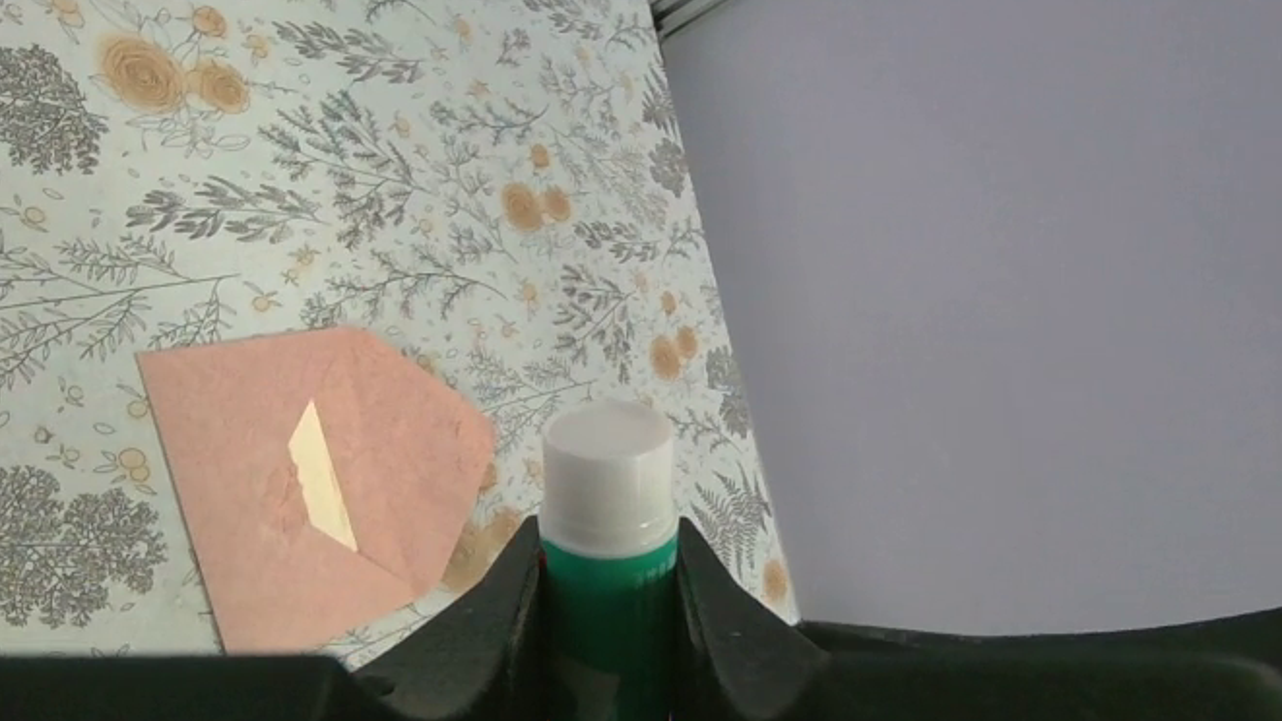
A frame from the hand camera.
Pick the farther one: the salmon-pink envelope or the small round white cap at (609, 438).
the salmon-pink envelope
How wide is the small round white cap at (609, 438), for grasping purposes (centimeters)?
1.6 centimeters
